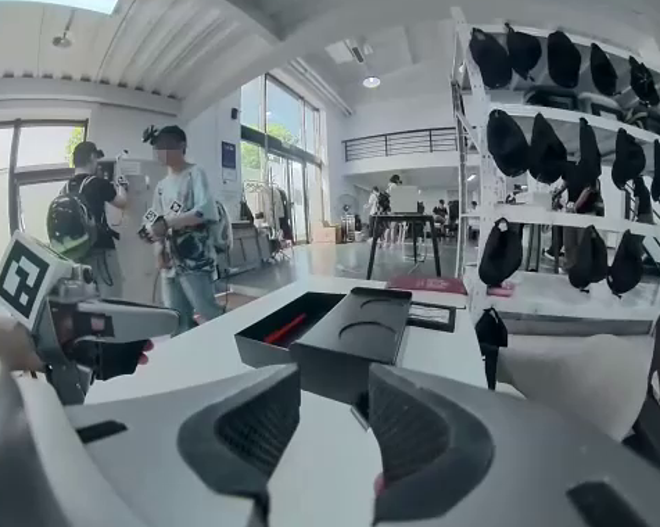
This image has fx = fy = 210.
**How far does the spot at (140, 278) lie from the point of view of this shot?**
It's roughly 6.1ft from the lens.

**How far does the spot at (404, 83) lie from the point of view of this shot?**
It's roughly 15.7ft from the lens.

**How far does the spot at (332, 201) lie from the point of view of this shot?**
It's roughly 19.7ft from the lens.

